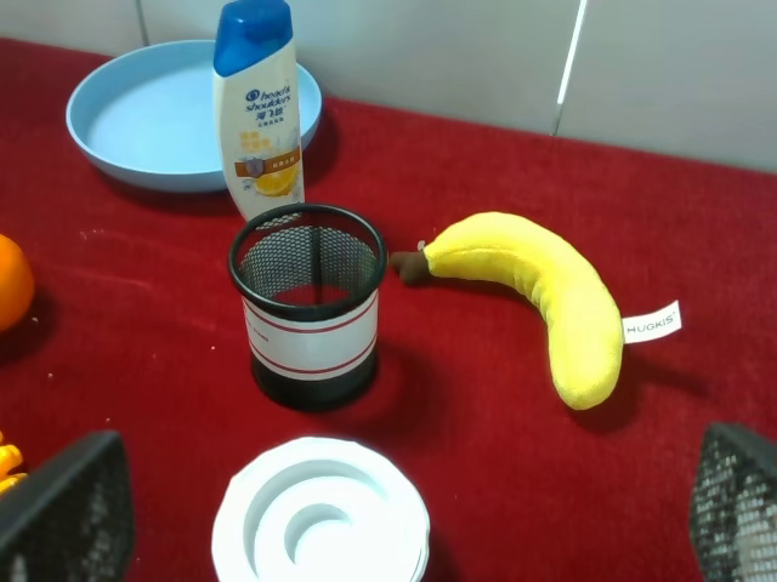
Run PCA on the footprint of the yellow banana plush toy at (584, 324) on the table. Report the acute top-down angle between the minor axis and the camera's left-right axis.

about 42 deg

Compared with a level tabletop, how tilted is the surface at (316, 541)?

about 3 deg

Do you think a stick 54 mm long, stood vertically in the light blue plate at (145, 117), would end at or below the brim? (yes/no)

no

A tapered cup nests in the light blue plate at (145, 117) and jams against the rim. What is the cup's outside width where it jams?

about 196 mm

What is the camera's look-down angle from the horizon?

about 46 deg

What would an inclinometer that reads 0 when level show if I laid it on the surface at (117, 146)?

about 3 deg

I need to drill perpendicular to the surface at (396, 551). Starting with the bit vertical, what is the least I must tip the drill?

about 29 deg

